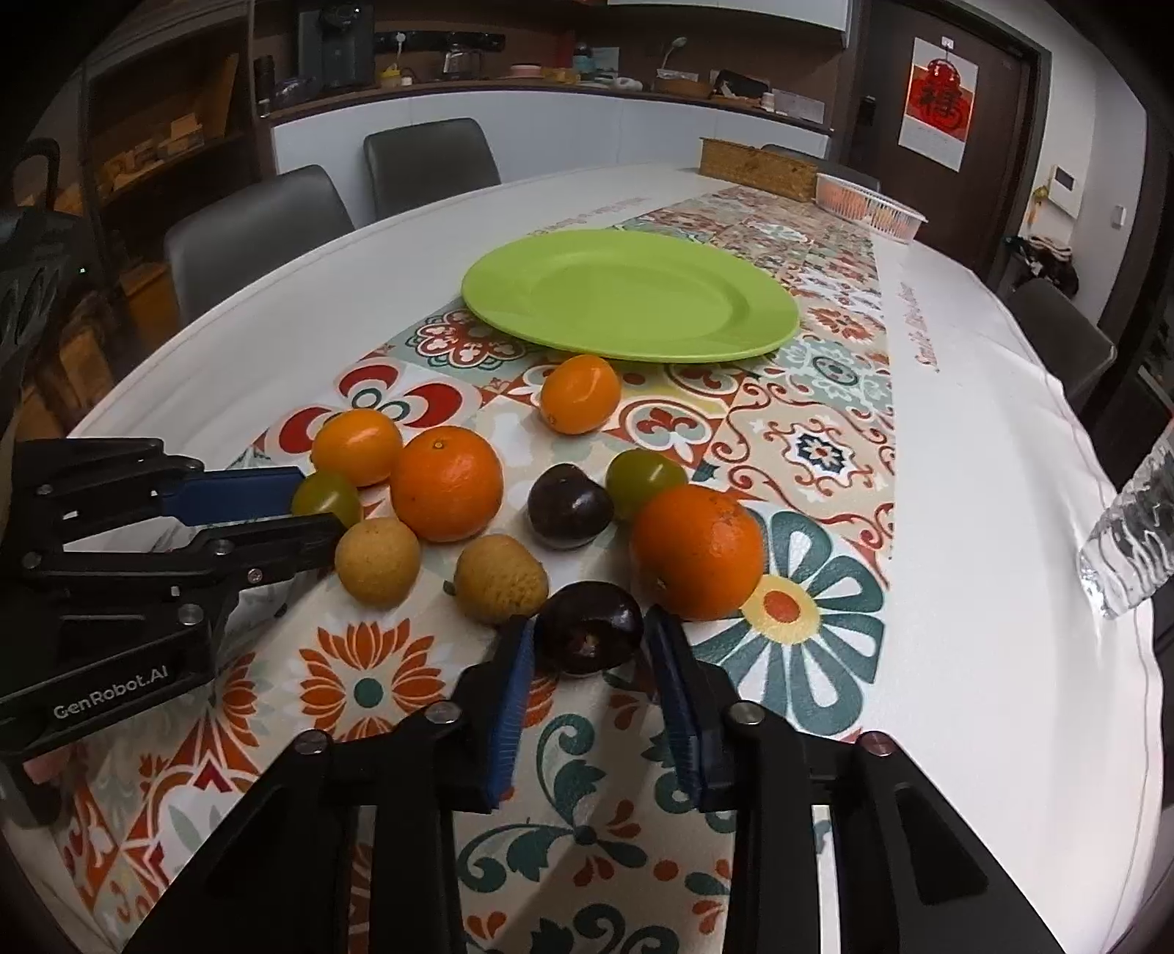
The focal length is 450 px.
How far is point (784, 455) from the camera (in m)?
0.192
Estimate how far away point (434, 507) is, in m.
0.135
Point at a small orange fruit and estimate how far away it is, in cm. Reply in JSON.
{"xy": [698, 555], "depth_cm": 11.7}
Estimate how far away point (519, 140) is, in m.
1.084
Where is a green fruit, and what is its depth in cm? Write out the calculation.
Pixel: (637, 475)
Edges: (611, 496), (667, 458)
Size in pixels = √((667 − 611)² + (496 − 458)²) = 68 px
True size ≈ 2.3 cm
Depth = focal length × true size / size in pixels = 450 × 2.3 / 68 = 15.2 cm
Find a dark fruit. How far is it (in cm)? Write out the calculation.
Pixel: (569, 508)
Edges: (537, 479), (595, 537)
Size in pixels = √((595 − 537)² + (537 − 479)²) = 82 px
True size ≈ 2.7 cm
Depth = focal length × true size / size in pixels = 450 × 2.7 / 82 = 14.8 cm
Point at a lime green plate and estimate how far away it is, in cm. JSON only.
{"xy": [637, 296], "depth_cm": 28.1}
